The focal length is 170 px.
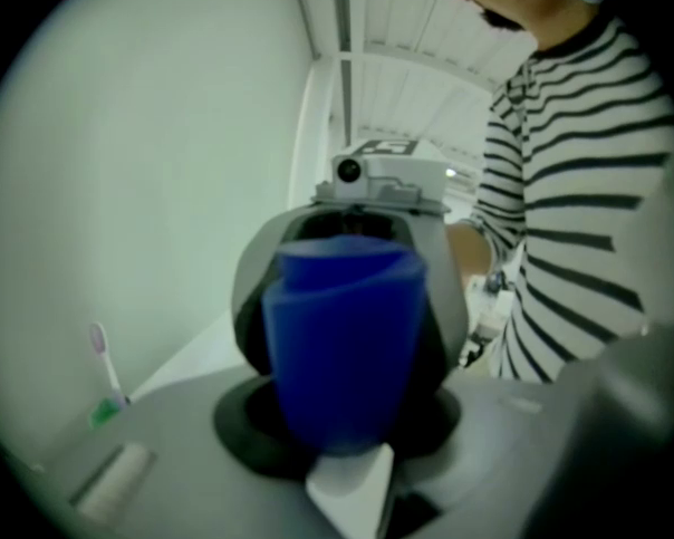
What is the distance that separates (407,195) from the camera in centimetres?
12.0

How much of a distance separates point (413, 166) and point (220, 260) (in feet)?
2.040

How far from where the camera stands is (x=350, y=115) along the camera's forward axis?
1.786 metres

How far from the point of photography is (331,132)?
179.8 cm

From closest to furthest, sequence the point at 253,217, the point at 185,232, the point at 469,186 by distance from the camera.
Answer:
the point at 185,232
the point at 253,217
the point at 469,186

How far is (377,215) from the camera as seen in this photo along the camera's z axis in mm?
114

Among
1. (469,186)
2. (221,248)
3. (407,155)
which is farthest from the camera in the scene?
(469,186)

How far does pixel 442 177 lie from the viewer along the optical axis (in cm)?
11.3

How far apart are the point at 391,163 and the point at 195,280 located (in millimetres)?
559

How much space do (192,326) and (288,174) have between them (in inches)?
40.10

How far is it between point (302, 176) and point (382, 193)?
3.738ft

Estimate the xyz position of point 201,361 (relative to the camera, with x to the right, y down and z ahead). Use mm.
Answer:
(-273, 186, 259)

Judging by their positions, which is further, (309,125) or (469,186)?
(469,186)

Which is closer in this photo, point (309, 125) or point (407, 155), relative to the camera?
point (407, 155)

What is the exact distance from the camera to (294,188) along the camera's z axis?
107.8 centimetres

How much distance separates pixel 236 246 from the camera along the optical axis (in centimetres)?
60.4

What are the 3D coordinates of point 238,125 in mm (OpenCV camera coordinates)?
(-349, -516, 438)

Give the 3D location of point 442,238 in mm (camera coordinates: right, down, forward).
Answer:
(66, -19, 94)

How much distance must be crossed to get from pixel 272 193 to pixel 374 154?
2.877ft

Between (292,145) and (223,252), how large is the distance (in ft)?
2.960

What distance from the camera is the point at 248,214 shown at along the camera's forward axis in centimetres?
65.4

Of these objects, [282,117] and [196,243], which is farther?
[282,117]

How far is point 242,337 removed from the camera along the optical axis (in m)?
0.071
